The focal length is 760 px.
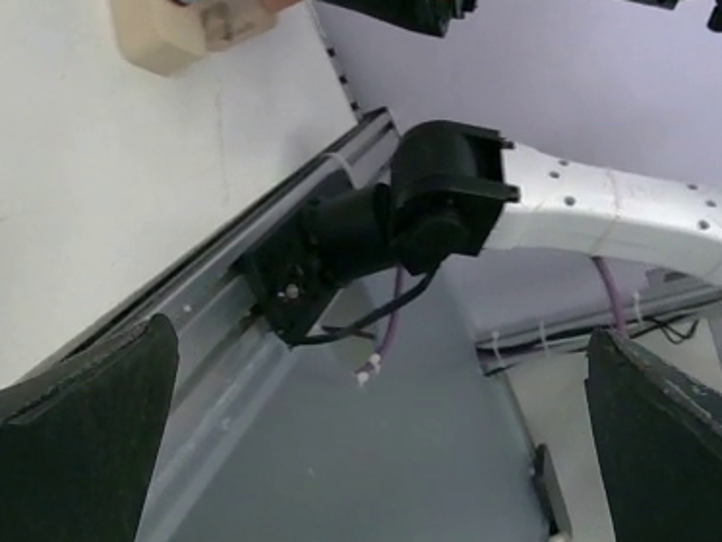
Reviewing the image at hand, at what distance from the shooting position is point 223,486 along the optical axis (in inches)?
16.01

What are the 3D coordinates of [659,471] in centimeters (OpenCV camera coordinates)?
(4.2, 2.8, 10.4)

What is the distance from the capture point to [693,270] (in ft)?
1.71

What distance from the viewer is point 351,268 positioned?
540 millimetres

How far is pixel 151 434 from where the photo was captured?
0.14 m

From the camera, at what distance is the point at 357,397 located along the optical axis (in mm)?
569

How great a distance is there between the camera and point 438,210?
0.47 m

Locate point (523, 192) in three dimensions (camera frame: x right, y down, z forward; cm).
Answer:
(10.4, -5.0, 47.8)

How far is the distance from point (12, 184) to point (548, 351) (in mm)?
626

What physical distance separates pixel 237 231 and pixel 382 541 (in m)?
0.24

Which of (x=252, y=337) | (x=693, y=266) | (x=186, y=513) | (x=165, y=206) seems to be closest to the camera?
(x=186, y=513)

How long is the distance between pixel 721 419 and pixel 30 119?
34.6cm

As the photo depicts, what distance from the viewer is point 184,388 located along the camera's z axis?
404 millimetres

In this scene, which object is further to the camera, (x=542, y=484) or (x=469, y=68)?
(x=542, y=484)

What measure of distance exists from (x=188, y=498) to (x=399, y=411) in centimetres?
27.5

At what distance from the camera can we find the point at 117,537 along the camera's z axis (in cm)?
12.4

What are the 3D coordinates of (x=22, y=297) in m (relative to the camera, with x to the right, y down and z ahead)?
(-0.143, 0.011, 0.330)

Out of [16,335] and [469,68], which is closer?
[16,335]

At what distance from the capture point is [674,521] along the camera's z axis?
0.322 ft

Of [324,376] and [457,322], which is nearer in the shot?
[324,376]

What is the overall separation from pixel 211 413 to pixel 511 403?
593 millimetres

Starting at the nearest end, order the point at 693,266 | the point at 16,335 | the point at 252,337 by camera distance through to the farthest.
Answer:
the point at 16,335
the point at 252,337
the point at 693,266

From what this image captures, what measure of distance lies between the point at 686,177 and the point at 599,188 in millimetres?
320
